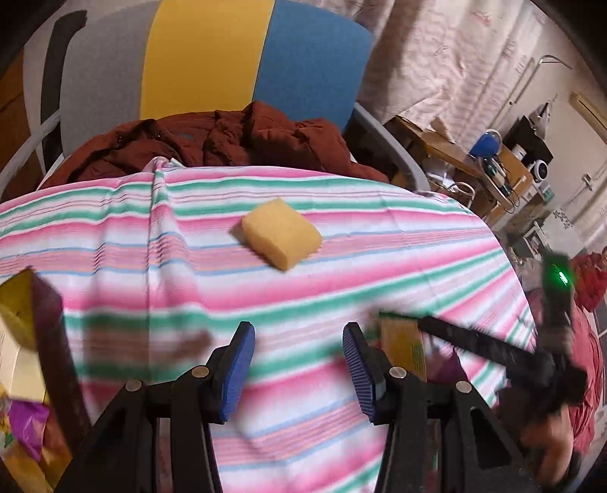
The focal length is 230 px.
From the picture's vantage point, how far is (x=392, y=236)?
321mm

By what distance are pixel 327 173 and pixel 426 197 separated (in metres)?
0.240

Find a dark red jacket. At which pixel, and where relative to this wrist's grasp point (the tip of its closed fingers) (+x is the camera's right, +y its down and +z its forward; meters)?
(228,140), offset (-0.173, -0.342, 0.371)

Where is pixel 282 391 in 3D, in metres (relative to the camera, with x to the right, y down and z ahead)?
(-0.013, 0.106, 0.174)

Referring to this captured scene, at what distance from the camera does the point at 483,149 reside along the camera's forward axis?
1163mm

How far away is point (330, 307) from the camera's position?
0.762 feet

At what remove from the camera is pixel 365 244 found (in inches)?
11.62

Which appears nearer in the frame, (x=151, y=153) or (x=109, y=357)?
(x=109, y=357)

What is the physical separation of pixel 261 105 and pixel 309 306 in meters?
0.568

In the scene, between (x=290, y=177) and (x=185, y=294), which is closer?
(x=185, y=294)

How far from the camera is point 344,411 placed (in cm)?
17.6

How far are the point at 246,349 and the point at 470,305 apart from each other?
369mm

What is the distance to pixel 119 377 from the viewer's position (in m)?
0.130

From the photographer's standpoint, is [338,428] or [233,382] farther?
[338,428]

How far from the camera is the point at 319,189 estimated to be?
327mm

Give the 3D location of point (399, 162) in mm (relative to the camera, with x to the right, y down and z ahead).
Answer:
(282, -286, 562)

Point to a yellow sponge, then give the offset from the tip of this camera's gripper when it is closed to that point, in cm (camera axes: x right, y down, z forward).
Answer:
(282, 232), offset (-1.5, -6.6, 9.3)

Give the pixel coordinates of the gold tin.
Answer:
[19,315]

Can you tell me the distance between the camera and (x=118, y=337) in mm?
147

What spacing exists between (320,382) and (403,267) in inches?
7.59
